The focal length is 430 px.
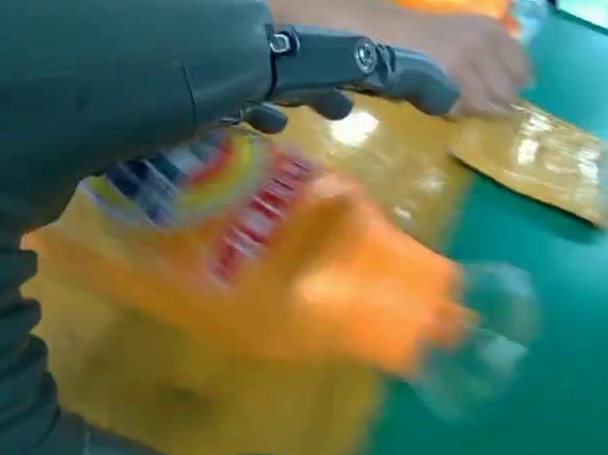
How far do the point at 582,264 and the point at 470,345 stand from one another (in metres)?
0.089

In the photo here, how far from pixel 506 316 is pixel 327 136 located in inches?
5.21

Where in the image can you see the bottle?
(242, 247)

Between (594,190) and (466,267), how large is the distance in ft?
0.388

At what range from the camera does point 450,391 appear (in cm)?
16.2

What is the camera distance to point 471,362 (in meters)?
0.171

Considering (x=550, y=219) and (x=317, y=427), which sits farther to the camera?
(x=550, y=219)

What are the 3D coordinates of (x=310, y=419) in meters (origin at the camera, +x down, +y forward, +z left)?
(0.067, 0.150, -0.002)

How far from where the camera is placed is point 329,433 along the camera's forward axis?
5.81 inches

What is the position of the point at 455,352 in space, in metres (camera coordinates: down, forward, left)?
(0.052, 0.173, -0.062)

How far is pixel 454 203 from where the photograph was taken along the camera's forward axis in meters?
0.228

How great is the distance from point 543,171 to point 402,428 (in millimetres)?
185

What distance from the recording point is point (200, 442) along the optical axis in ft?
0.464

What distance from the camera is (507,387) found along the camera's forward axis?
0.545 ft

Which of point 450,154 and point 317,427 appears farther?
point 450,154

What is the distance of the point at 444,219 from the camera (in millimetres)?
219

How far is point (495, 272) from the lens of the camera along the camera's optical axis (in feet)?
0.663
